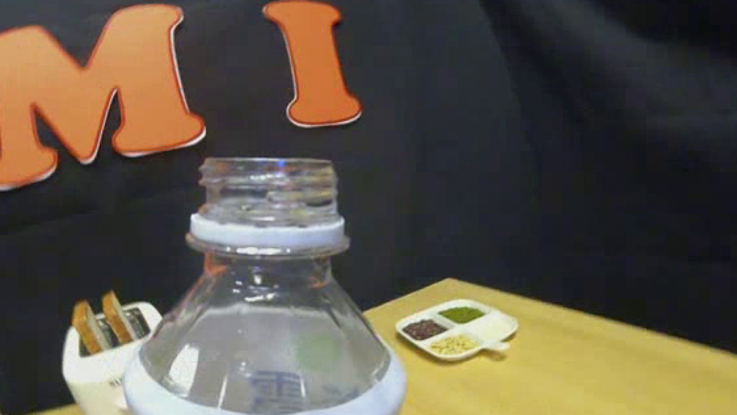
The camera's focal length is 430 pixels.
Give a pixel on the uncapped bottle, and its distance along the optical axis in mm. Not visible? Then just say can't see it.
(265, 410), 66 millimetres
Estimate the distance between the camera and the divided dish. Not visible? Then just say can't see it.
632 millimetres.
